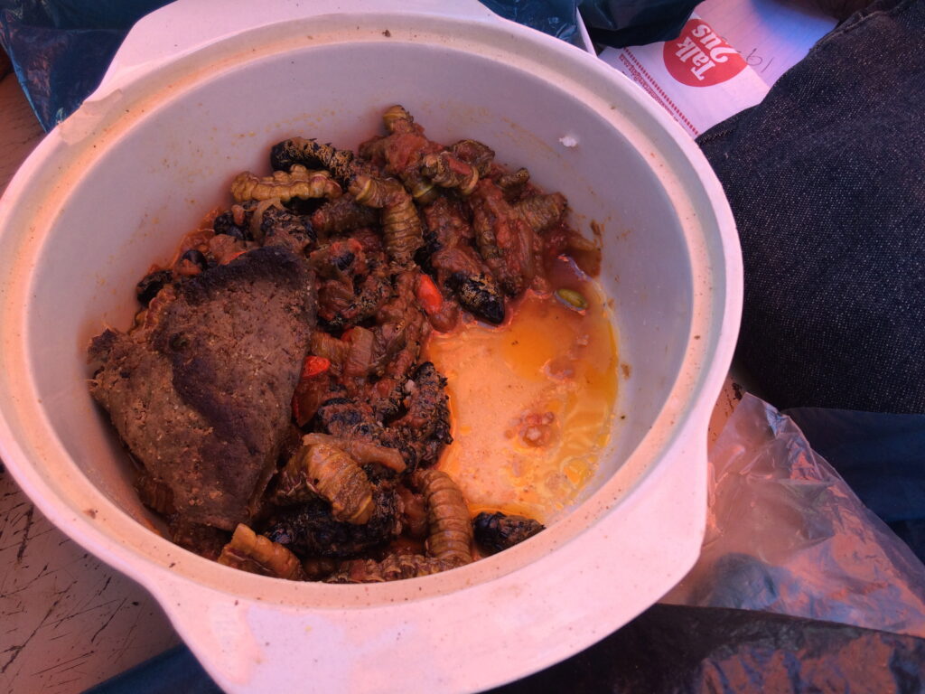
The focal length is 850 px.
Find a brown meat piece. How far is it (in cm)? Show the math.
Position in the image: (212, 382)
Endpoints: (176, 507), (262, 248)
Apparent size = √((262 − 176)² + (507 − 248)²) = 273 px
Physical size ≈ 8.5 cm
Depth = focal length × physical size / apparent size = 850 × 8.5 / 273 = 26.5 cm
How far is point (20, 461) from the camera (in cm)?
22.7
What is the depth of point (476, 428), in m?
0.313
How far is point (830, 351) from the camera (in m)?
0.318
